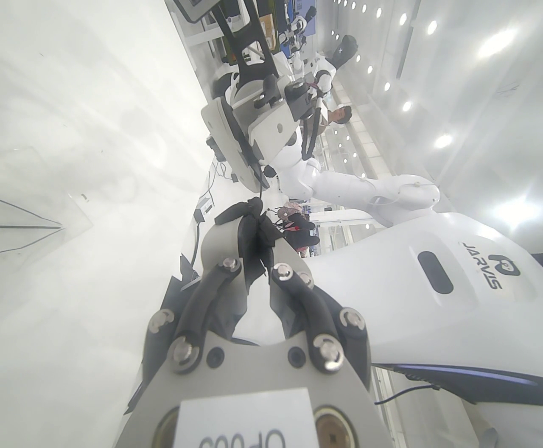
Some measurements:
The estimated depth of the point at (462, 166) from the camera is 3.80 metres.
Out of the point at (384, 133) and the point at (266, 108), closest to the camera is the point at (266, 108).
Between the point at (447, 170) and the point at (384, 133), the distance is 1.79 metres.
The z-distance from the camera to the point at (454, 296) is 0.27 metres.
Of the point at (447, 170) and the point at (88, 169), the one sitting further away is the point at (447, 170).
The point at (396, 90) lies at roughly 4.84 metres from the camera.
